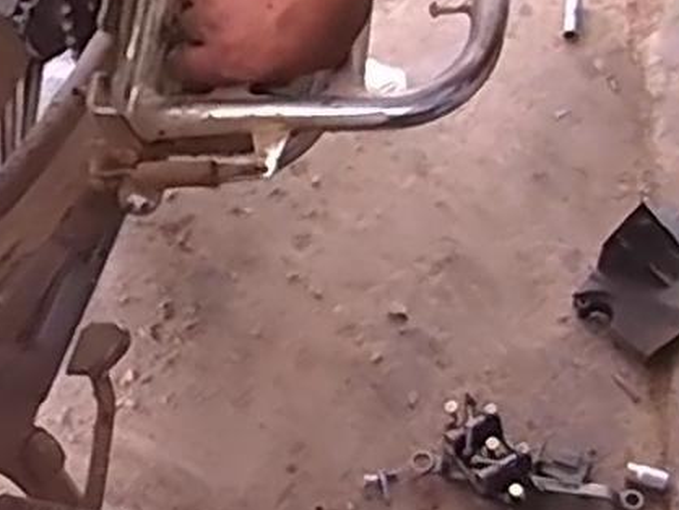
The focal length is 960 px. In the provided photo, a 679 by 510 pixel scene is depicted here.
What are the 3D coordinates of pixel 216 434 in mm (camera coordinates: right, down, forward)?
(-122, 180, 963)

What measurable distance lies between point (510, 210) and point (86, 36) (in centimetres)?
53.0

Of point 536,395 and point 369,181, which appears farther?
point 369,181

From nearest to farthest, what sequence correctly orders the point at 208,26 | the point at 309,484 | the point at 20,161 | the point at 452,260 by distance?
the point at 208,26
the point at 20,161
the point at 309,484
the point at 452,260

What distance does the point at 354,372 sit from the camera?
3.322 feet

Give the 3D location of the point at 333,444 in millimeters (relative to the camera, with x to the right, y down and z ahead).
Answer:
(-5, 193, 969)

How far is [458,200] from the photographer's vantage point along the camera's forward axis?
1100 mm

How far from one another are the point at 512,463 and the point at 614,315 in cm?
21.7

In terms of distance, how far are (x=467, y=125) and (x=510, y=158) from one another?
7.1 cm

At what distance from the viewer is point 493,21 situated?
55.5 centimetres

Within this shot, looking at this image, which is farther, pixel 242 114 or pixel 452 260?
pixel 452 260

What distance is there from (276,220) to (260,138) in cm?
56.2

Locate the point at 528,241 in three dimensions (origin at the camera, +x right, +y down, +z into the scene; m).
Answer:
(0.216, -0.015, 1.087)

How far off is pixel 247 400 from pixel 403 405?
16.2cm

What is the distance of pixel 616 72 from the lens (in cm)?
125.6

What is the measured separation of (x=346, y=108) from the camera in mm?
561

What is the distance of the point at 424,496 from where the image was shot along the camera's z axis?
918 millimetres

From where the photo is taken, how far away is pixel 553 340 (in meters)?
1.023

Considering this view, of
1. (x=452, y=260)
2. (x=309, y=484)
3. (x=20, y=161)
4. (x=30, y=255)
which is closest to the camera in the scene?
(x=30, y=255)

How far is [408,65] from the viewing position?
1.239 metres

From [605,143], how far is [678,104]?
0.110m

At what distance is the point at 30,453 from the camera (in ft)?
2.177

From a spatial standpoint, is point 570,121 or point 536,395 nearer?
point 536,395
